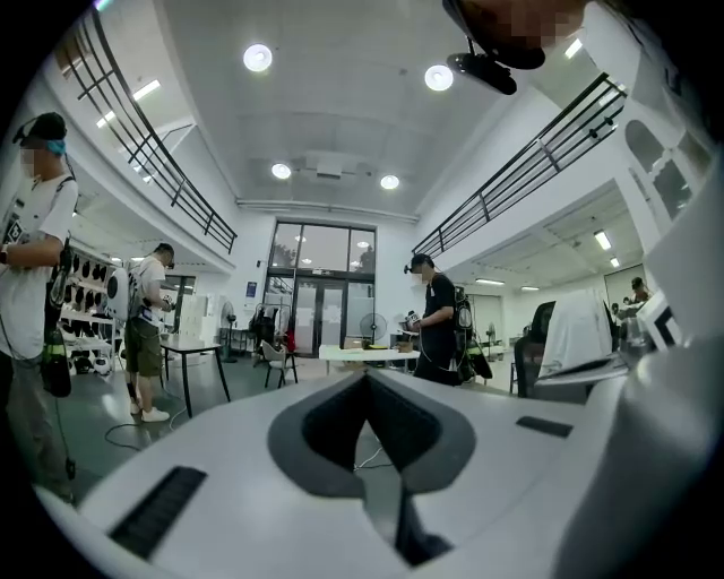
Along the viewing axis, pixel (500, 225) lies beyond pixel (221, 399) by 0.76 metres.
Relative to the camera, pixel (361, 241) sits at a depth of 5.79 metres.
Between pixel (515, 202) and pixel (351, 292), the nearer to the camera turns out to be pixel (515, 202).
